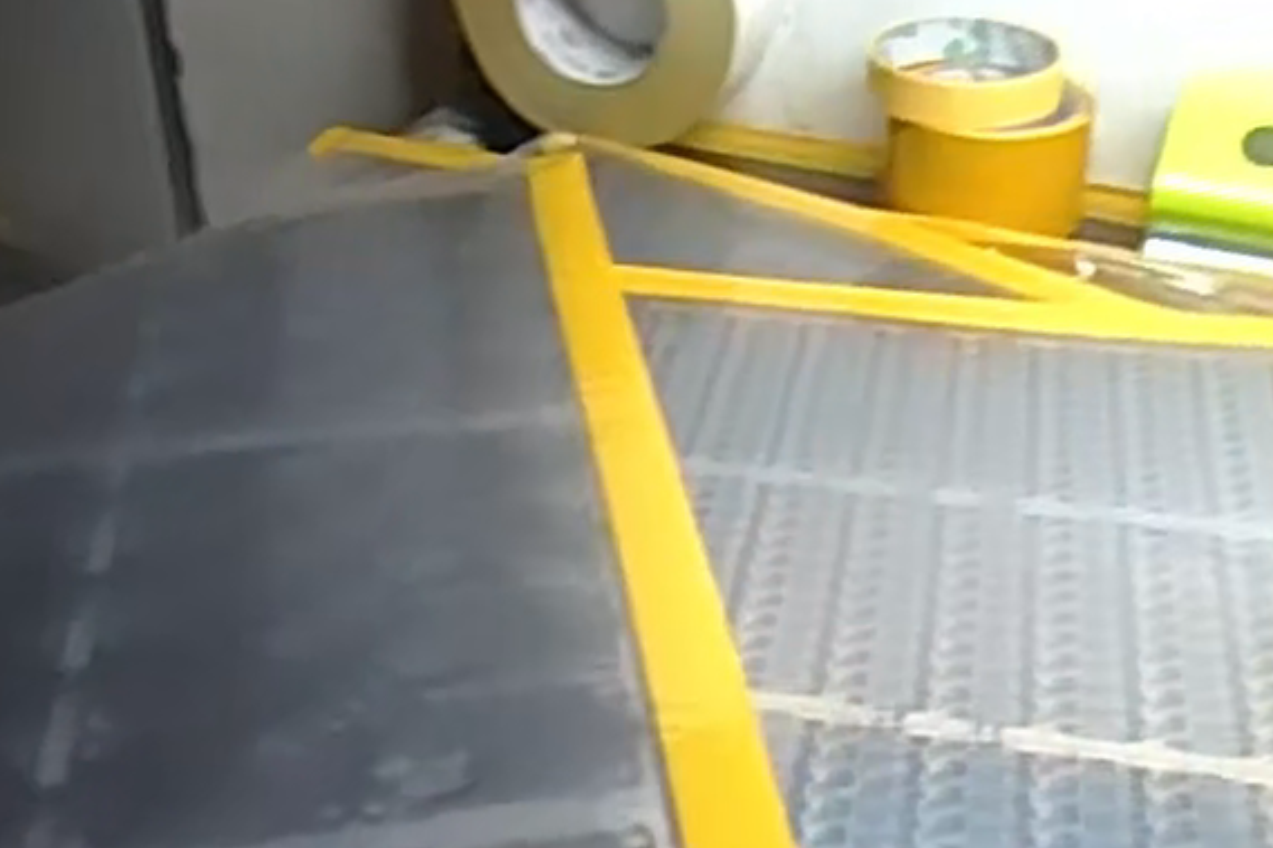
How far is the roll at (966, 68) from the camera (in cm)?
71.1
